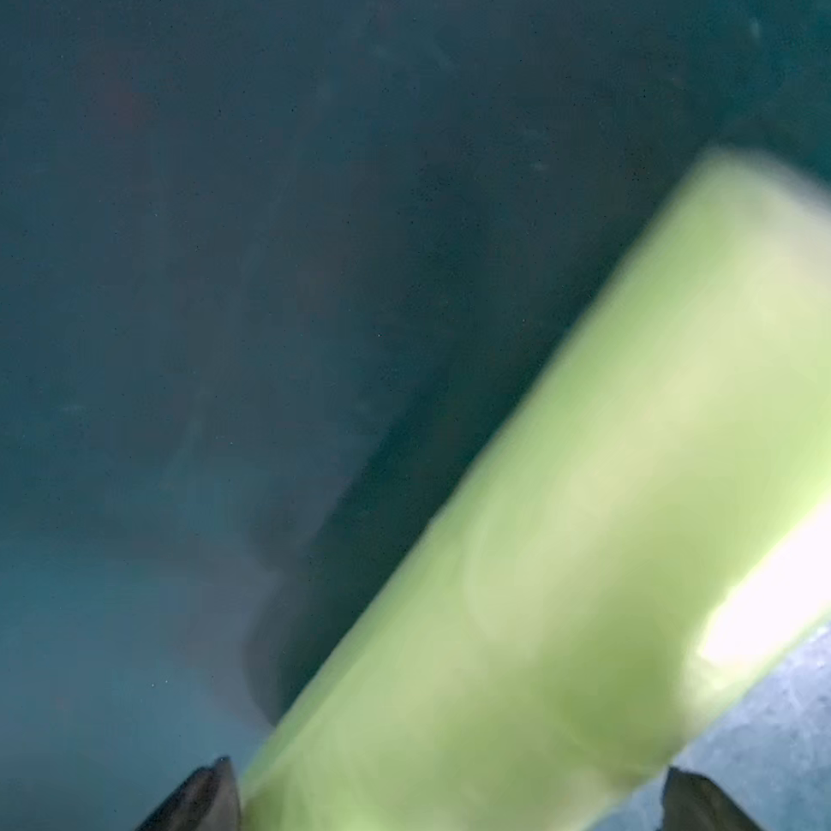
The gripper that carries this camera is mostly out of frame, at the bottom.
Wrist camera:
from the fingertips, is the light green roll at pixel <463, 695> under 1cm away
No.
